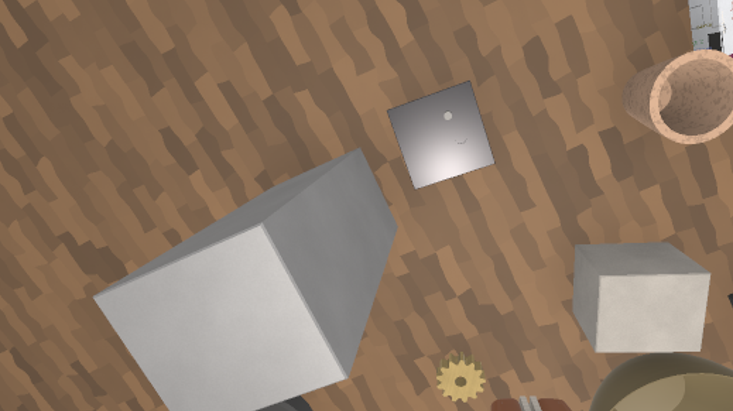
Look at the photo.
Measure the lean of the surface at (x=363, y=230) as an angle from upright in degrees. 0
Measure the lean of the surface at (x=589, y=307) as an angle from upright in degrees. 0
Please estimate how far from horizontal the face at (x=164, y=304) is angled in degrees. 0
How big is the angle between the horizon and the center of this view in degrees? 72
